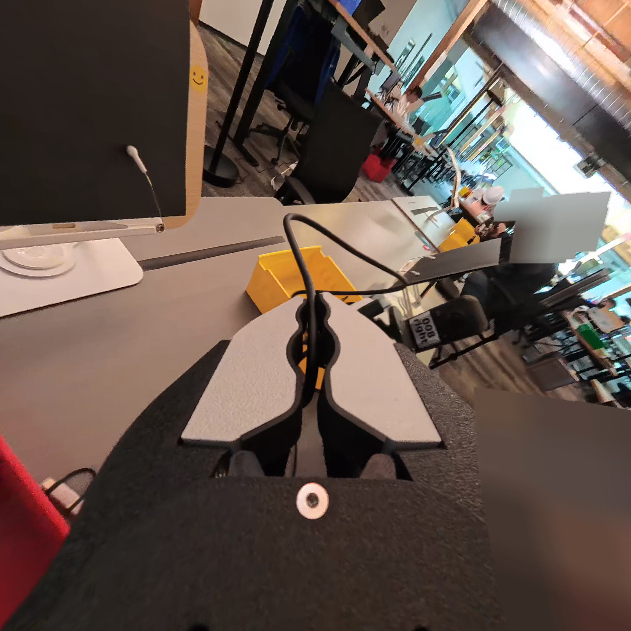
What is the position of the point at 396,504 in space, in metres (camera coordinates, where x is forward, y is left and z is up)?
(0.049, -0.015, -0.035)

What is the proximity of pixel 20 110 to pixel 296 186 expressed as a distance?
1.118 metres

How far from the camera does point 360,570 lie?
41 millimetres

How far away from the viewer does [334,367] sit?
84 mm

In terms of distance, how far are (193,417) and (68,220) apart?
0.343 metres

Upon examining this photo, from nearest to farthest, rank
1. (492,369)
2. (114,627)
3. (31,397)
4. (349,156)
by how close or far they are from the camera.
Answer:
(114,627), (31,397), (349,156), (492,369)

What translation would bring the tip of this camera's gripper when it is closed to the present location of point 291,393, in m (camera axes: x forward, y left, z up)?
(-0.069, 0.006, -0.031)

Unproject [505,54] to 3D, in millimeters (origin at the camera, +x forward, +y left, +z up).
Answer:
(4538, -3259, 4481)

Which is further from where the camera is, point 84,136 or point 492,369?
point 492,369

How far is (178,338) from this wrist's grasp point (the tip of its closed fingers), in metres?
0.372

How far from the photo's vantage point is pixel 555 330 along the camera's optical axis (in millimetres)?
3884

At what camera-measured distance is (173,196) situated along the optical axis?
366 mm

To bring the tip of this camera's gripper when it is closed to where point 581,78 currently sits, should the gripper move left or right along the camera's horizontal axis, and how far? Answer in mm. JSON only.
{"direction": "right", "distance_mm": 3937}

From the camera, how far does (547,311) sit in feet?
5.418

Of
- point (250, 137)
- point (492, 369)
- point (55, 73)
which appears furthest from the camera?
point (492, 369)

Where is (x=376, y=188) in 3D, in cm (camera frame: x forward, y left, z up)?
(443.7, -102.2, 213.4)

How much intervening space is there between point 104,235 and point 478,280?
2.272m

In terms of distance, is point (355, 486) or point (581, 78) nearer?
point (355, 486)

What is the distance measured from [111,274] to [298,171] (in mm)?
1170

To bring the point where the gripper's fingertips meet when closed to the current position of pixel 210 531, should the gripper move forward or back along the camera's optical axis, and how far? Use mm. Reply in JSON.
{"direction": "back", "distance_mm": 99}

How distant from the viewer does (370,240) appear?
124.4cm

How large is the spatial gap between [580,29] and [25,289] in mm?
6665

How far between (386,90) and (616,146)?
3777mm

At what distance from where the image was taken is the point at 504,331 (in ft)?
5.990

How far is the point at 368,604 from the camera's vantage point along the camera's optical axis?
1.51 inches

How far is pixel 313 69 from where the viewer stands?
2500 millimetres

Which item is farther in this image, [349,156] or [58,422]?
[349,156]
